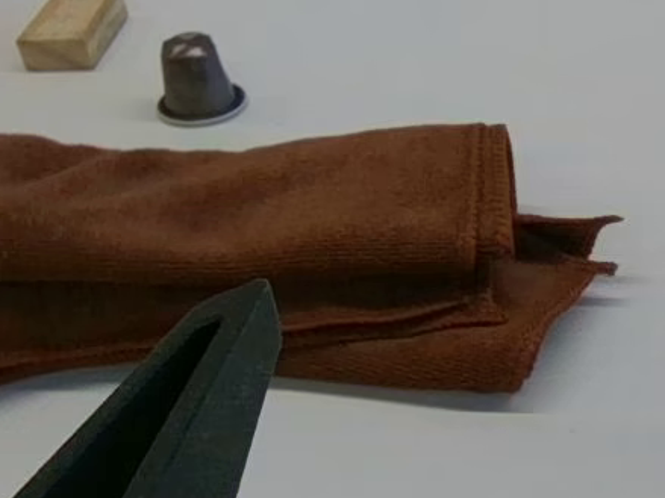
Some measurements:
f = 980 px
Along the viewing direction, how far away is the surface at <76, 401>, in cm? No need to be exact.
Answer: 37
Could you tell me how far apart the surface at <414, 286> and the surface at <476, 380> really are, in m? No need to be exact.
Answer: 0.04
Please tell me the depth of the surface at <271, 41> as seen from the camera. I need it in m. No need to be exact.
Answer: 0.58
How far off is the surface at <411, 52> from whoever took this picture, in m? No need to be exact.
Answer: 0.55
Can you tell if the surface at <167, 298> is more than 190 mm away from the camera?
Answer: Yes.
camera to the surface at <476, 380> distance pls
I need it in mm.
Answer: 332
